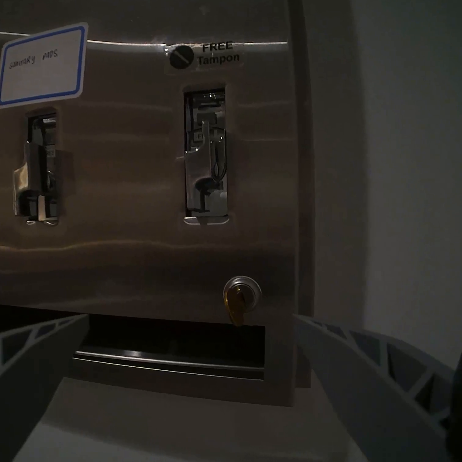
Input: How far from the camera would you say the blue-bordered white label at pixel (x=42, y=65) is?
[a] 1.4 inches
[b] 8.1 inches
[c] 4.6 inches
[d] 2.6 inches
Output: [b] 8.1 inches
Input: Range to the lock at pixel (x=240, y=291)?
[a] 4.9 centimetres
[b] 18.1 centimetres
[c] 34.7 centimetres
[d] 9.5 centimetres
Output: [b] 18.1 centimetres
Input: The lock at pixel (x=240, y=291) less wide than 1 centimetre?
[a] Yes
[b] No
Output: [b] No
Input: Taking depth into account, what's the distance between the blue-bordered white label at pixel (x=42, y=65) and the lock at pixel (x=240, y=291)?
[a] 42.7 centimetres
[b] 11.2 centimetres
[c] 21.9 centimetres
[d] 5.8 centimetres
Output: [c] 21.9 centimetres
